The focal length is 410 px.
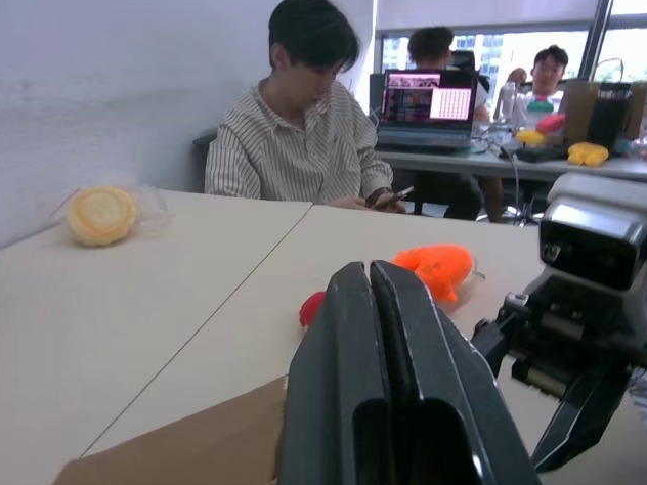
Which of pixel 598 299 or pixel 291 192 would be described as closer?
pixel 598 299

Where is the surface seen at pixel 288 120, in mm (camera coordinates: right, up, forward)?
(-90, 307, 1015)

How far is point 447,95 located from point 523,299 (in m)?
1.350

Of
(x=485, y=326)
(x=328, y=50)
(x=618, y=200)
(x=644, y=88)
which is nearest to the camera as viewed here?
(x=618, y=200)

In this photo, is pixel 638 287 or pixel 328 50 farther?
pixel 328 50

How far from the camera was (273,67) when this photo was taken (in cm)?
96.5

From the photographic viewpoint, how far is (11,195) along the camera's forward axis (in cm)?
67.8

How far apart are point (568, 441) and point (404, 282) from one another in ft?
0.440

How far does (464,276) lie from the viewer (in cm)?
47.5

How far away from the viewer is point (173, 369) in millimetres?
384

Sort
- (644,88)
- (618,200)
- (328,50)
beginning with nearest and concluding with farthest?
(618,200) → (328,50) → (644,88)

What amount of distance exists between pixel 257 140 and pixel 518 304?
2.824 feet

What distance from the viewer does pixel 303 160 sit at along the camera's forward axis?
1030 mm

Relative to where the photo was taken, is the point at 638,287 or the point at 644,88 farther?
the point at 644,88

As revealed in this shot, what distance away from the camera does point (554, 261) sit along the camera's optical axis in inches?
8.03

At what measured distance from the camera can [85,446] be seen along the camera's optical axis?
30.4cm

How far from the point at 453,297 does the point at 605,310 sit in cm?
25.1

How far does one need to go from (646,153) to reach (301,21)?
1099 millimetres

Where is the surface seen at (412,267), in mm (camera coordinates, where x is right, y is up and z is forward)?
(105, -30, 483)

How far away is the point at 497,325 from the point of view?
8.92 inches

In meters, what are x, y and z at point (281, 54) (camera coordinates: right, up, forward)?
(-0.098, 0.430, 0.922)

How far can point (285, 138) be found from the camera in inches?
39.75

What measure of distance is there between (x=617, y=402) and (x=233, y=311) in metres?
0.379
